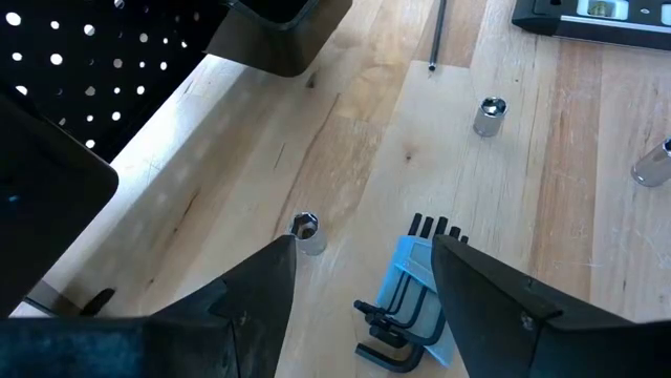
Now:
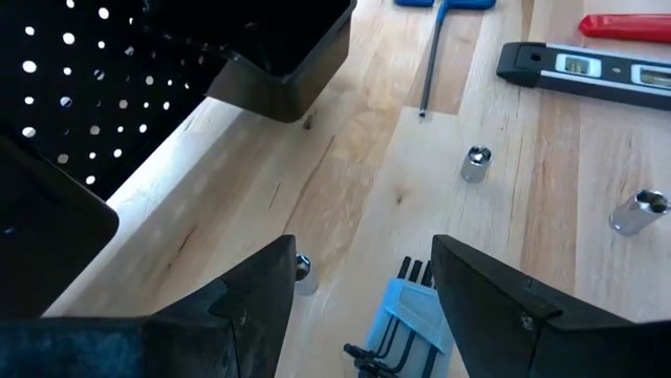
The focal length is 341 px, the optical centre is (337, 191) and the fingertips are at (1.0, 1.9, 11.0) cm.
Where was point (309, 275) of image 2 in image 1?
[316, 234]
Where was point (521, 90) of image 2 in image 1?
[538, 39]
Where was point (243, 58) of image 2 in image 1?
[240, 3]
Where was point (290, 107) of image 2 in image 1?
[292, 59]
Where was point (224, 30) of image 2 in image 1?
out of view
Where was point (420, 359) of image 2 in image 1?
[433, 314]
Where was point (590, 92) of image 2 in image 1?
[614, 38]
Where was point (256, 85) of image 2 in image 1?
[255, 35]
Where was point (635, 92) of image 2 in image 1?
[665, 35]
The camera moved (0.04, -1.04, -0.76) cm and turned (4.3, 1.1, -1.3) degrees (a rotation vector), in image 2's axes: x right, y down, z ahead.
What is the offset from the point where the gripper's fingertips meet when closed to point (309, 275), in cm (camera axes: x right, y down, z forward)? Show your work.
In image 1: (316, 234)
Lens distortion: small
With the camera's turn undone = (316, 234) rotated by (-4.3, -1.1, 1.3) degrees = (308, 260)
Shift in y = 260 - 275 = -15 px
Pixels from centre = 260 - 191 = 69 px
Depth = (focal length * move down - pixels from centre * move ahead) / shift = (341 * (-1.04) - 69 * (-0.76)) / (-15) = (-354.64 - (-52.44)) / (-15) = -302.2 / (-15) = 20.1 cm
Right of the camera = (x - centre x) * depth / focal length = (309 - 337) * 20.1 / 341 = -1.7 cm
Down from the camera = (y - centre y) * depth / focal length = (275 - 191) * 20.1 / 341 = 5.0 cm
Offset = (right, down, depth) - fingertips = (-1.7, 5.0, 20.1) - (1.0, 1.9, 11.0) = (-2.7, 3.1, 9.1) cm
Between the fingers? no
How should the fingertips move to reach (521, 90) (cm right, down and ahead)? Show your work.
In image 1: (538, 39)
Lens distortion: small
With the camera's turn undone = (538, 39) rotated by (-4.3, -1.1, 1.3) degrees = (527, 74)
Shift in y = 74 - 90 = -16 px
Pixels from centre = 74 - 191 = -117 px
Depth = (focal length * move down - pixels from centre * move ahead) / shift = (341 * (-1.04) - (-117) * (-0.76)) / (-16) = (-354.64 - 88.92) / (-16) = -443.56 / (-16) = 27.7 cm
Right of the camera ~ 15.1 cm
Down from the camera ~ -8.3 cm
Offset = (right, down, depth) - fingertips = (15.1, -8.3, 27.7) - (1.0, 1.9, 11.0) = (14.1, -10.2, 16.7) cm
Between the fingers? no
